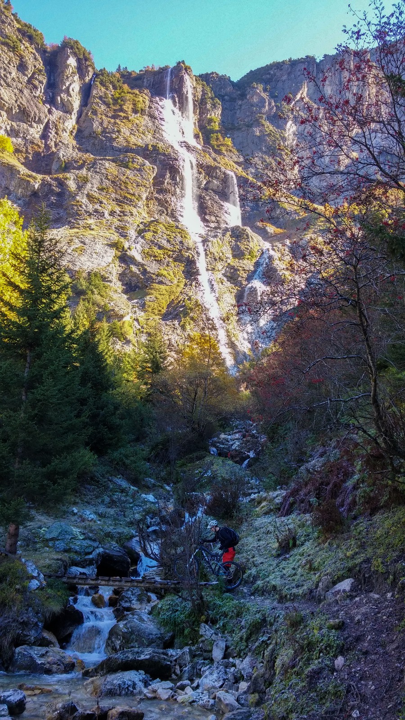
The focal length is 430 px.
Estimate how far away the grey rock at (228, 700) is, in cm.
469.5
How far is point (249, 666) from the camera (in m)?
5.19
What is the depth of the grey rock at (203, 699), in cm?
495.7
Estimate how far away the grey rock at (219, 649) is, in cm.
587.5
